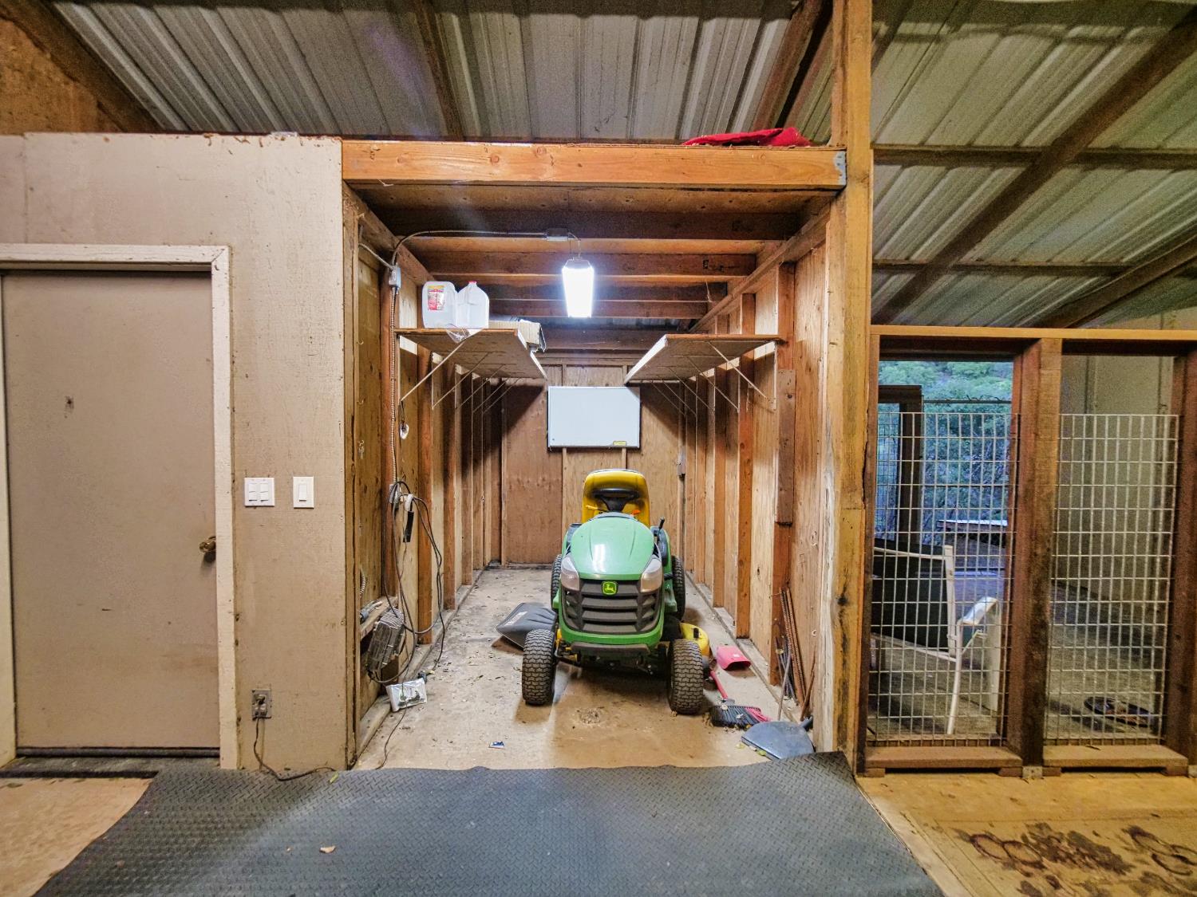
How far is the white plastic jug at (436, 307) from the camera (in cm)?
263.1
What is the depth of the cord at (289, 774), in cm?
195.0
